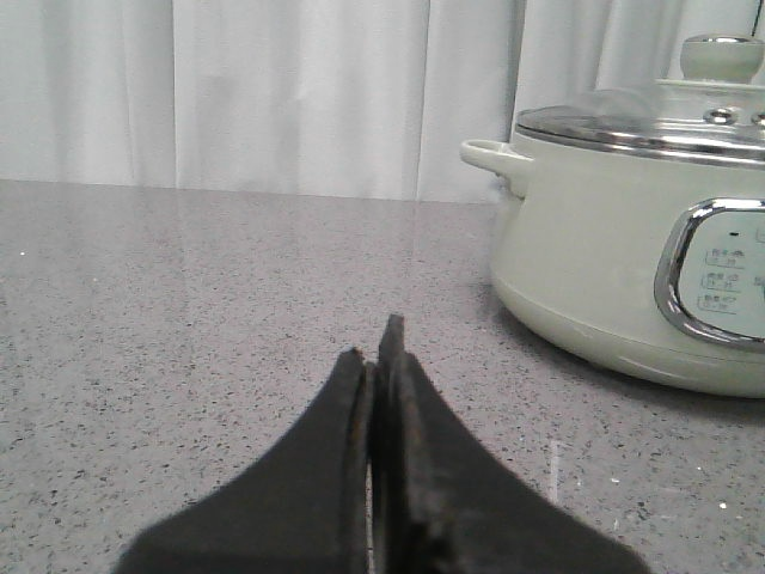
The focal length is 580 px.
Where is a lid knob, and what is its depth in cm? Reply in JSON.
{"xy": [720, 54], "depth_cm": 35.0}
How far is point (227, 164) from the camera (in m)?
0.77
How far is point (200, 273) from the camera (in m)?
0.48
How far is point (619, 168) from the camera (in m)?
0.30
